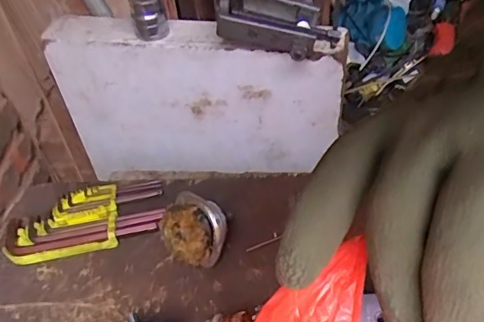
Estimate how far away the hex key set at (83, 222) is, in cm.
52.9
